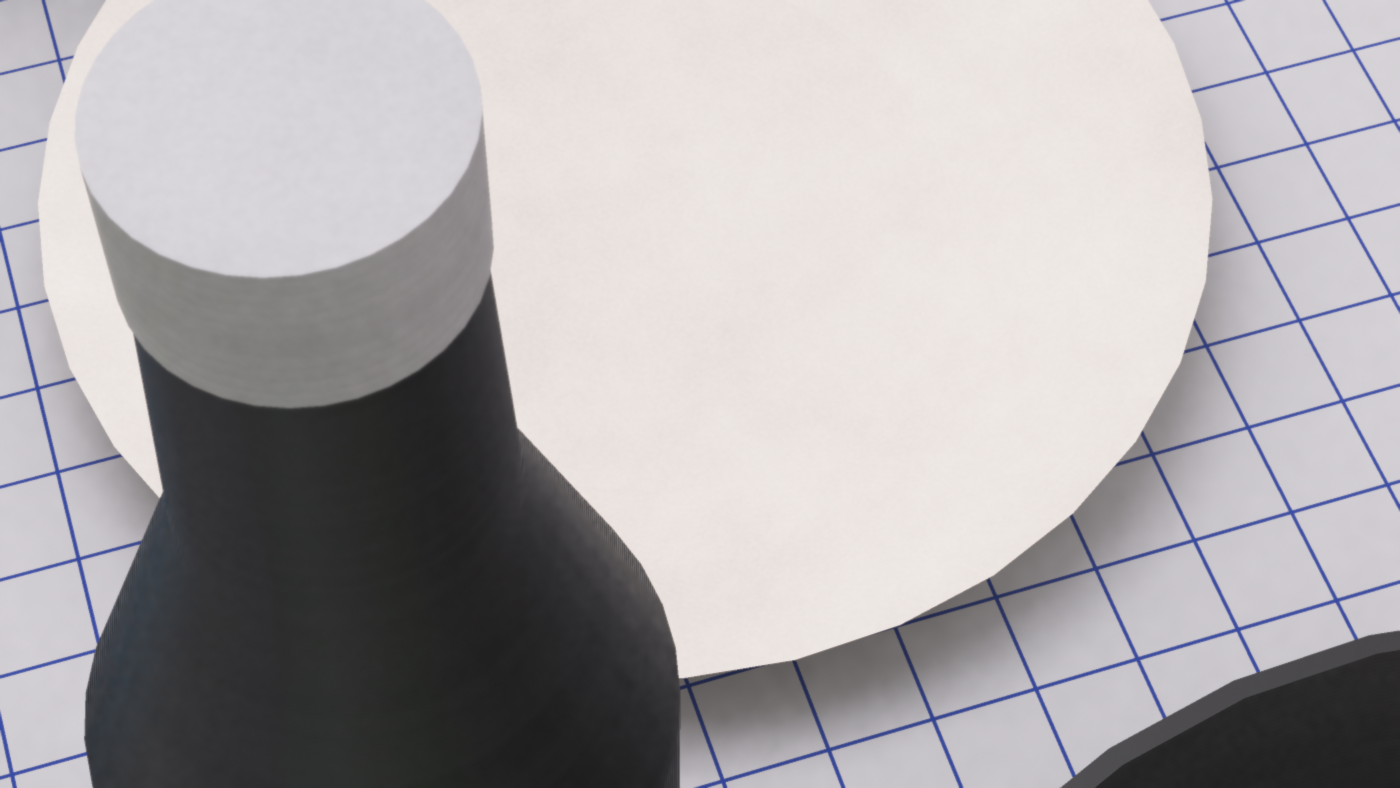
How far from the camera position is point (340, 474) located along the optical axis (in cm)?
22.7

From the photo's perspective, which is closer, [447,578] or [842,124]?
[447,578]

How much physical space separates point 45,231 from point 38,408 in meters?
0.03

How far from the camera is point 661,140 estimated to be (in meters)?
0.50

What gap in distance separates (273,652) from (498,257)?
24.0cm

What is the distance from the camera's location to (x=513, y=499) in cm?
25.1

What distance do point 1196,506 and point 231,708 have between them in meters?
0.24

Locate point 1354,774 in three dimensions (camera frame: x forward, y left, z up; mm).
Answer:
(406, -93, -54)

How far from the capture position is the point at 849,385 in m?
0.47

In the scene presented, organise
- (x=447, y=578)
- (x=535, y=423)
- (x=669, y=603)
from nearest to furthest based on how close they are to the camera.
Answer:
(x=447, y=578) < (x=669, y=603) < (x=535, y=423)

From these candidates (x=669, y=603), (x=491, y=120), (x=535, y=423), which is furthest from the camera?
(x=491, y=120)

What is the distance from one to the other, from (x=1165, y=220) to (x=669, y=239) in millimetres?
83

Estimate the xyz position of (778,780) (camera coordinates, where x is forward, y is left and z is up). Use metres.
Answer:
(0.436, -0.012, -0.059)

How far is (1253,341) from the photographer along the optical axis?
1.580 ft

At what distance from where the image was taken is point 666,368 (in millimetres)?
473

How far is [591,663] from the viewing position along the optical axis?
0.27 m

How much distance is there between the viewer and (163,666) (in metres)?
0.26

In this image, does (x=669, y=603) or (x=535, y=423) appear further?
(x=535, y=423)

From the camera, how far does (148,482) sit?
44.3cm

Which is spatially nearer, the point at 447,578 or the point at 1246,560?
the point at 447,578

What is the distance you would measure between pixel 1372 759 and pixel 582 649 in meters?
0.18

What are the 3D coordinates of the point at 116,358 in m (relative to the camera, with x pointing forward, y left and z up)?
(0.457, 0.093, 0.006)

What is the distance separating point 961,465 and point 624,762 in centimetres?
18.4
